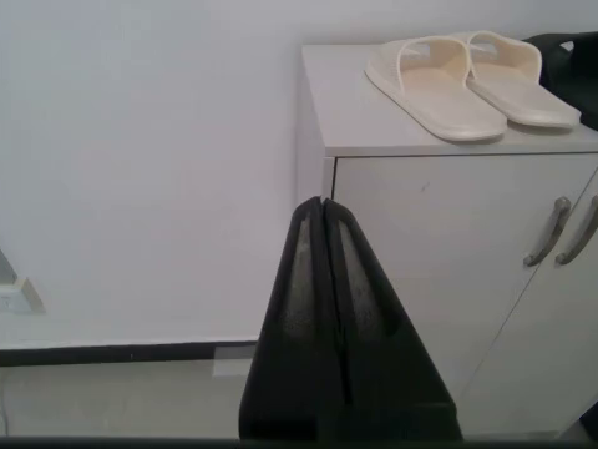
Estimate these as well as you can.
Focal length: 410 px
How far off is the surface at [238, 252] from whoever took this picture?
32.7in

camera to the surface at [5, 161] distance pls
25.8in

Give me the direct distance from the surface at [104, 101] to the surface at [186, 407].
28.5in

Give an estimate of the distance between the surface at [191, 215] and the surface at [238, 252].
5.1in

